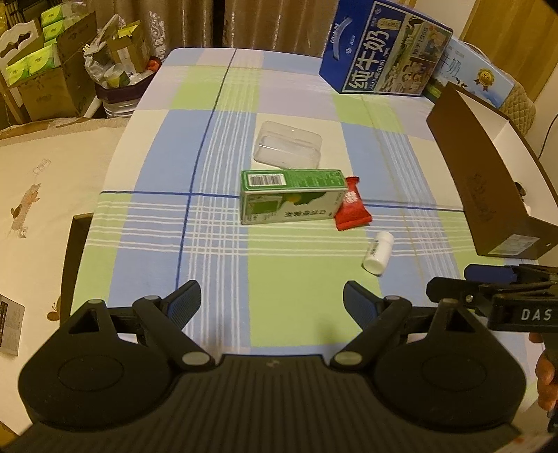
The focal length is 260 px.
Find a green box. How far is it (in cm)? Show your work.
Location: (272, 195)
Opposite edges: (240, 197), (344, 194)
Size in the image = √((344 - 240)² + (197 - 194)²) = 104 px
True size ≈ 11.3 cm
Depth = focal length × true size / size in the image = 260 × 11.3 / 104 = 28.2 cm
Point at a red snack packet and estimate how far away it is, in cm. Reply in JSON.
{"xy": [351, 214], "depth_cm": 30.9}
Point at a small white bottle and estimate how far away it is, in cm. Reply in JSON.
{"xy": [378, 252], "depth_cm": 26.9}
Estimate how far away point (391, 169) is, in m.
0.383
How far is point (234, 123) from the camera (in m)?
0.381
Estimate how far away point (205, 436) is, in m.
0.035
